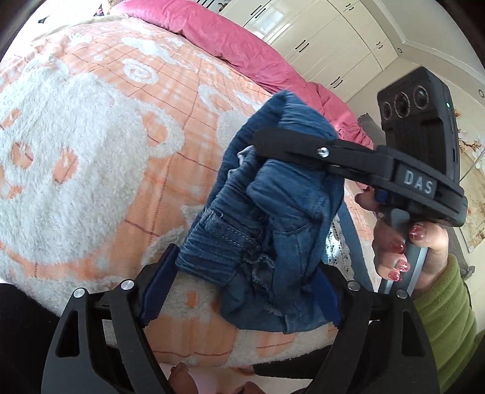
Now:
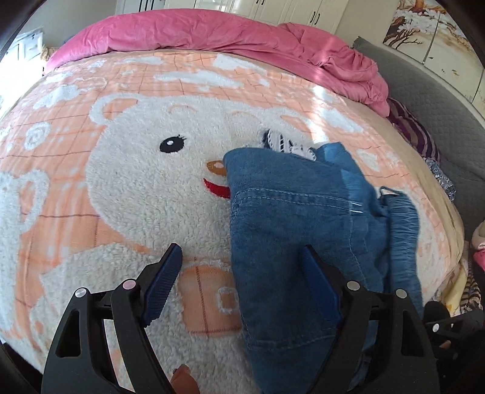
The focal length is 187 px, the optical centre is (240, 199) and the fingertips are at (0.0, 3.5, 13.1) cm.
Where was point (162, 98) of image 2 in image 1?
[247, 116]
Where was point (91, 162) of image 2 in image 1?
[220, 139]
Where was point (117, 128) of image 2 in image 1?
[228, 123]
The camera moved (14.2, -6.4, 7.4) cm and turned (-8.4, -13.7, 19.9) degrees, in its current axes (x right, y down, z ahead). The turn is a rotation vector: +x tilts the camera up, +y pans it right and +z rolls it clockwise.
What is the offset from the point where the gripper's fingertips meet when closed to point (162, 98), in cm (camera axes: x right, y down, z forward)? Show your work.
In image 1: (247, 116)
Lens distortion: too large to triangulate
Depth by eye ~ 23.1 cm
Right of the camera ~ -11.7 cm
Down from the camera ~ -15.1 cm
From the fingertips = (right, down, depth) - fingertips = (-11.7, -15.1, 23.1) - (0.0, 3.5, 13.1) = (-11.7, -18.6, 10.0) cm
If I closed now, would that point be between the fingertips? no
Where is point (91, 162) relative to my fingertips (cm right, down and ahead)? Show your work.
In image 1: (220, 139)
Lens distortion: too large to triangulate
Depth by eye ~ 13.7 cm
Right of the camera ~ -14.7 cm
Down from the camera ~ -3.7 cm
From the fingertips = (right, down, depth) - fingertips = (-14.7, -3.7, 13.7) - (0.0, 3.5, 13.1) = (-14.7, -7.2, 0.6) cm
If I closed now, would that point be between the fingertips? no
